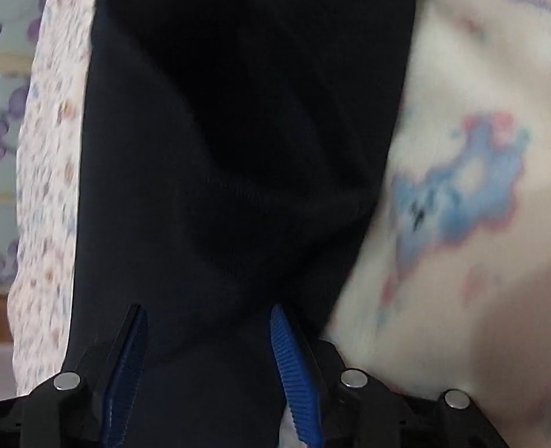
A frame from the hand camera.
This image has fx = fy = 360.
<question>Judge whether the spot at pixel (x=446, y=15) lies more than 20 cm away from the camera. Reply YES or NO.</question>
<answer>NO</answer>
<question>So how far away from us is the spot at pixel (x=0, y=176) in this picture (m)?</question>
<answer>1.68 m</answer>
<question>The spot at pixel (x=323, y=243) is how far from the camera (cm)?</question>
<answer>11 cm</answer>
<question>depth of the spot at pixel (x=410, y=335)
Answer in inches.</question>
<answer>4 in</answer>
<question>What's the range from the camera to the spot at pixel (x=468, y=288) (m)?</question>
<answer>0.08 m</answer>
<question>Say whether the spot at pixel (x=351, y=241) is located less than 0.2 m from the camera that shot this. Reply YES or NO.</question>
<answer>YES</answer>
